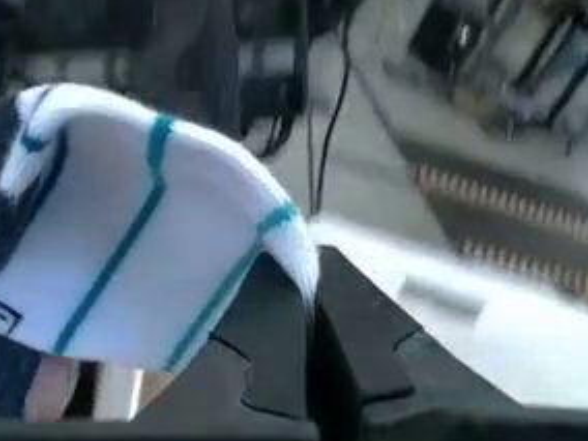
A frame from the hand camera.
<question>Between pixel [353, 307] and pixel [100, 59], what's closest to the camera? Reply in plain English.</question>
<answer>Going with pixel [353, 307].</answer>
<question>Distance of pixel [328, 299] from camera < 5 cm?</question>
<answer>No</answer>
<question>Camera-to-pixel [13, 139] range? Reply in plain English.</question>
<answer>10.5 cm or so.</answer>
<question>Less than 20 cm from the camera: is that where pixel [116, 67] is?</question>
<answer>No</answer>
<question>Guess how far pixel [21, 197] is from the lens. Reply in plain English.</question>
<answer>Close to 11.0 cm.</answer>
